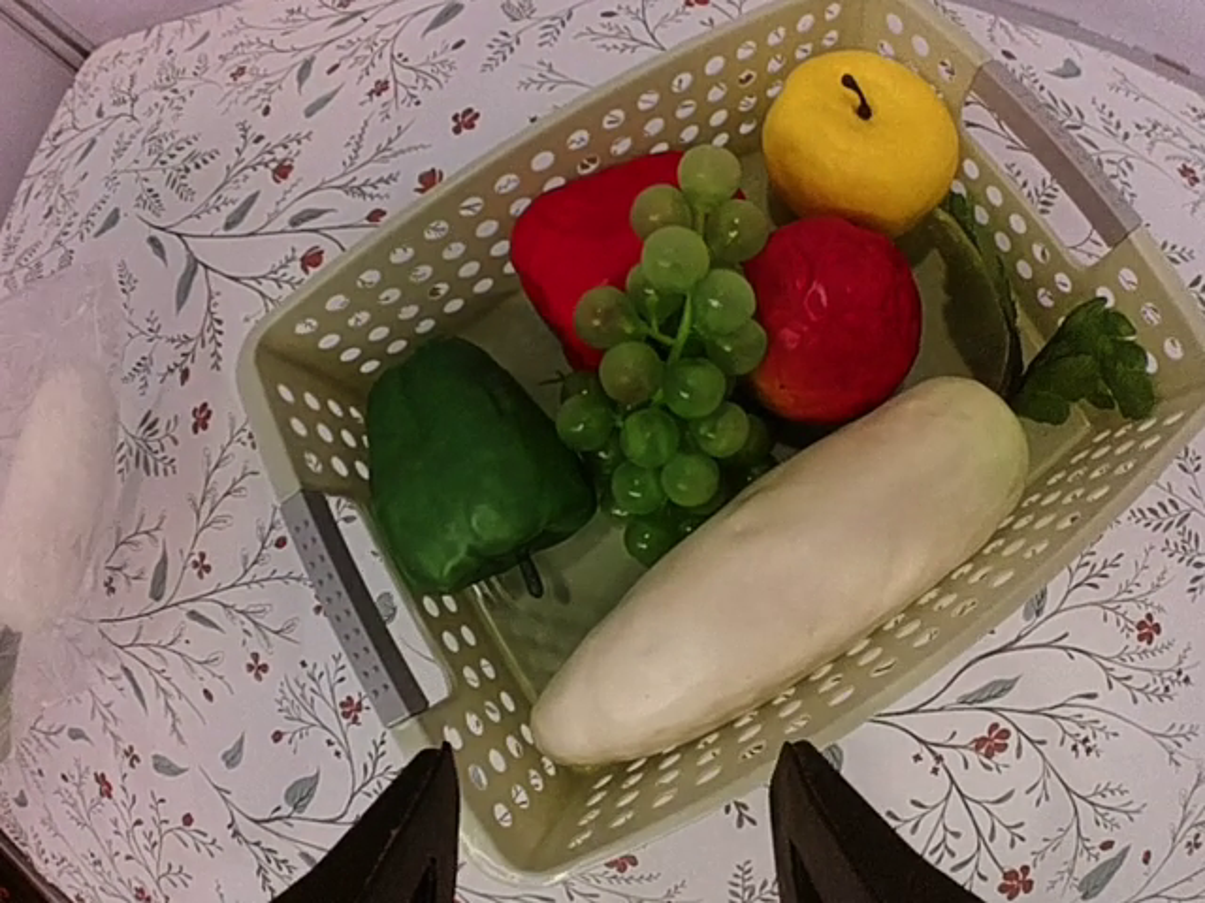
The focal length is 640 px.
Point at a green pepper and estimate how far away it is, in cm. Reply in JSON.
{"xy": [479, 488], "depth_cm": 19.3}
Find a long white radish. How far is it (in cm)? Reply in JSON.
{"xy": [838, 537], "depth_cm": 17.6}
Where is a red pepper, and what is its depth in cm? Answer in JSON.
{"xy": [575, 243], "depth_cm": 20.5}
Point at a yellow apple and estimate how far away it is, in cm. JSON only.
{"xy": [859, 136], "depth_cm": 19.5}
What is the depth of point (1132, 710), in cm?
20.2
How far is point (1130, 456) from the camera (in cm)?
16.3
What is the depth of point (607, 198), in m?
0.211
